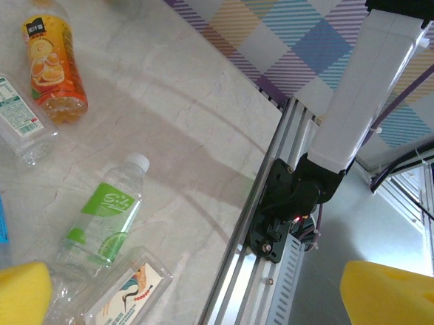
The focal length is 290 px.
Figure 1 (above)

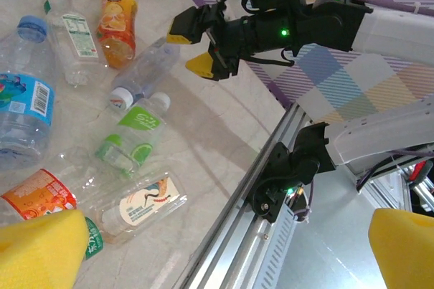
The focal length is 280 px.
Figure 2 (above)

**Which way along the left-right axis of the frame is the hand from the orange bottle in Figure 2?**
Right

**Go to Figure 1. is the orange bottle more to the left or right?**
Left

